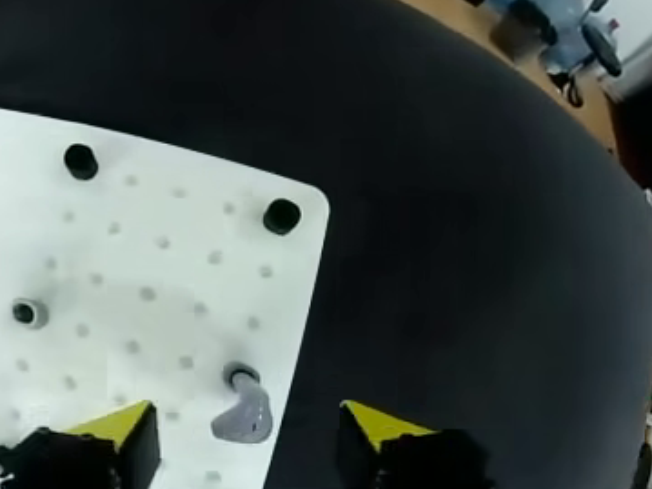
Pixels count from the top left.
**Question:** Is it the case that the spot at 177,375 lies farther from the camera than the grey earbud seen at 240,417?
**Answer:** yes

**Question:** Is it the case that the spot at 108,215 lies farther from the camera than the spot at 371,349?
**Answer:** no

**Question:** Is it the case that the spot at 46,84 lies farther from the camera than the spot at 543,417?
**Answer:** no

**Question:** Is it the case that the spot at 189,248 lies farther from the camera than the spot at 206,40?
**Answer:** no

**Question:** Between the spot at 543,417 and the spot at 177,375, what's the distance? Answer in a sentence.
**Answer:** The distance of the spot at 543,417 from the spot at 177,375 is about 20.7 cm.

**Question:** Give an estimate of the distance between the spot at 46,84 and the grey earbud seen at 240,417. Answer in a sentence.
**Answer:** distance from the spot at 46,84 to the grey earbud seen at 240,417 is roughly 16.9 cm

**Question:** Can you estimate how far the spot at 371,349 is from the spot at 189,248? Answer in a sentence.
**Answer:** Measured in 3D, the distance from the spot at 189,248 to the spot at 371,349 is 8.5 cm.

